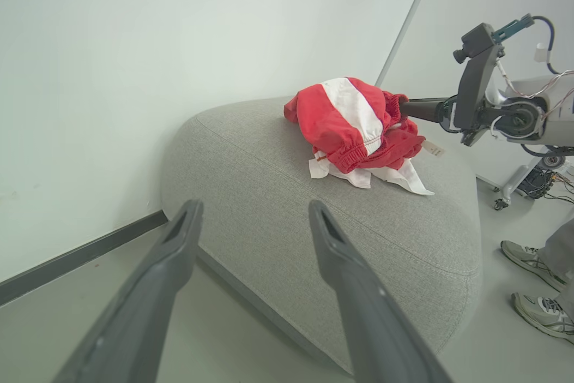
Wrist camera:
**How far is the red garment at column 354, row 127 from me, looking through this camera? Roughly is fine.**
12 inches.

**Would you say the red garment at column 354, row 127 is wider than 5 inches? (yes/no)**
Yes.

